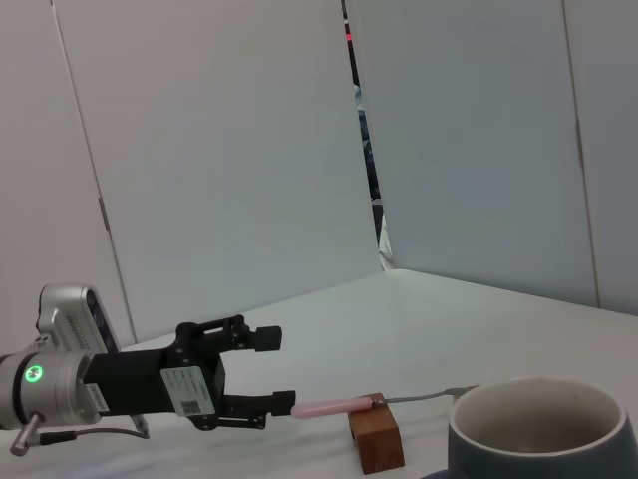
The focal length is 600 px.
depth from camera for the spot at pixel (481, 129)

roughly 76.9cm

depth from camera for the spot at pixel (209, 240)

roughly 92.6cm

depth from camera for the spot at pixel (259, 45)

roughly 92.9cm

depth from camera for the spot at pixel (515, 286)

roughly 78.3cm

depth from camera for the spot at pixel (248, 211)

roughly 94.4cm

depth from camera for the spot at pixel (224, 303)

roughly 94.1cm

